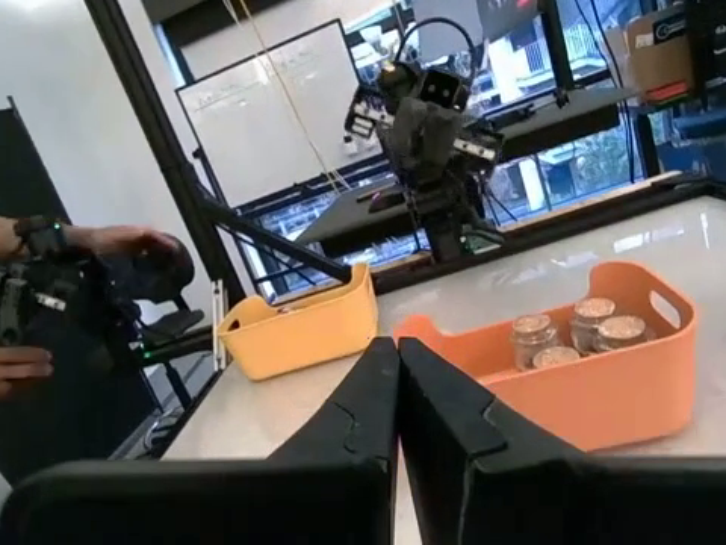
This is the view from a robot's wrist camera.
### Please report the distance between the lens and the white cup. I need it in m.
no white cup visible

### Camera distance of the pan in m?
not visible

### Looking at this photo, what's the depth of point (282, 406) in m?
0.55m

